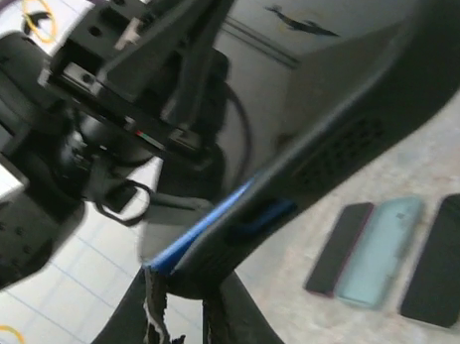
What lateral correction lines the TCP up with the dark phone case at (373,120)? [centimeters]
right by 2.0 centimeters
